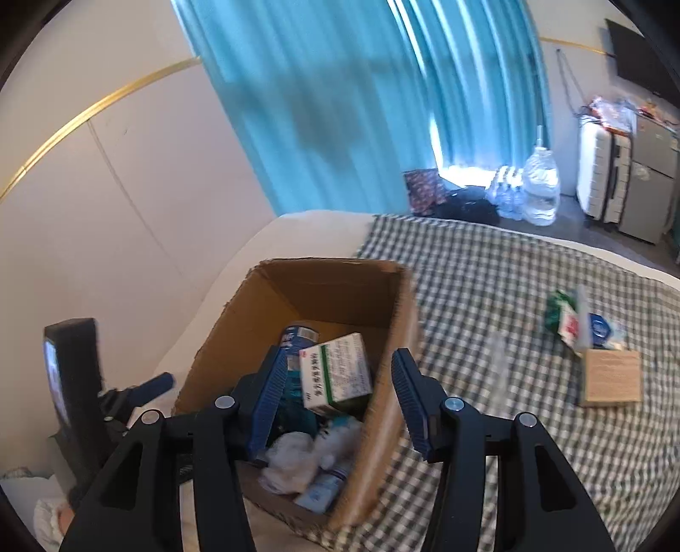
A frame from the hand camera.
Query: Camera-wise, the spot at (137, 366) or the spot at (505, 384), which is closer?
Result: the spot at (505, 384)
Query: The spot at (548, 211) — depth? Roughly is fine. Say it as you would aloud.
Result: one thousand ninety-six millimetres
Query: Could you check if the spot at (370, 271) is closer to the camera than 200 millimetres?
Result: no
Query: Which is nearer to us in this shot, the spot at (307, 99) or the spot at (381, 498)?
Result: the spot at (381, 498)
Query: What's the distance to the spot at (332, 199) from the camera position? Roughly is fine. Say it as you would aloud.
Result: one thousand one millimetres
